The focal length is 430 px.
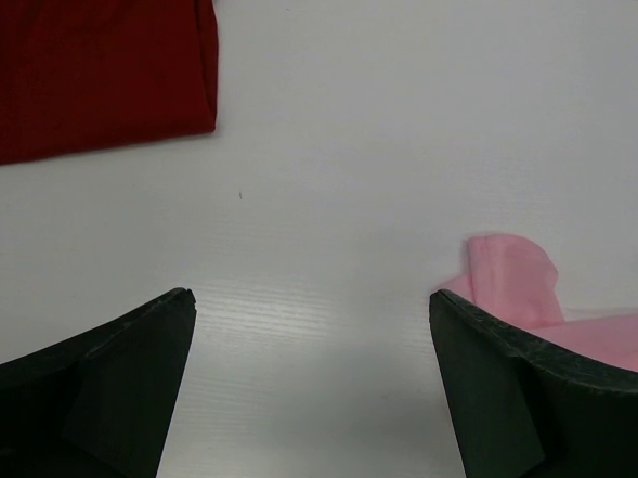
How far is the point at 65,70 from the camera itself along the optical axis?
370 millimetres

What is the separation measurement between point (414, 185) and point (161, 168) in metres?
0.219

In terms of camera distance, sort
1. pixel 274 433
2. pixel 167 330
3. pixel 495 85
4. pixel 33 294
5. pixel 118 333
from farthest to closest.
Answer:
pixel 495 85, pixel 33 294, pixel 274 433, pixel 167 330, pixel 118 333

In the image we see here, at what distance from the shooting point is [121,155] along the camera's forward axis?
0.375 meters

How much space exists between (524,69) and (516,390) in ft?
1.296

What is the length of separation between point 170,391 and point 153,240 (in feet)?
0.824

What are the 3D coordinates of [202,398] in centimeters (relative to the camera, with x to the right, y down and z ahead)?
(-9.0, 12.2, 32.4)

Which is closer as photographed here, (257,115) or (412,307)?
(412,307)

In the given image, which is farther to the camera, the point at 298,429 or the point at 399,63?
the point at 399,63

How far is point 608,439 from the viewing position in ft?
0.179

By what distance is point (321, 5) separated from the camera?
411 millimetres

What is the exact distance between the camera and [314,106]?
1.264ft

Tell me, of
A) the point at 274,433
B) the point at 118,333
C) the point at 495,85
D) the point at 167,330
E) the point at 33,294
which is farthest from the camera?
the point at 495,85

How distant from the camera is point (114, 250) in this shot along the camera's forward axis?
354 mm

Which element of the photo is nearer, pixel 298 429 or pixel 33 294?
pixel 298 429

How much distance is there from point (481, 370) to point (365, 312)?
24.1 centimetres

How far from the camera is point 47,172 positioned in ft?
1.218

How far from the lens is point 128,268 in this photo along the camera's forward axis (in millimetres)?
350

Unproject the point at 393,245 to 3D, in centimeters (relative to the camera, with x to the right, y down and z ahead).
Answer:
(6.2, 0.5, 35.2)

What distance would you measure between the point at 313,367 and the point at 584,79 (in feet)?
1.178

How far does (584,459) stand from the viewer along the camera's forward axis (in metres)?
0.061

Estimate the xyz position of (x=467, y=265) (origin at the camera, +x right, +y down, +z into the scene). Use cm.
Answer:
(12.3, 2.2, 34.7)

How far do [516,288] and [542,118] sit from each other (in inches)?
6.32
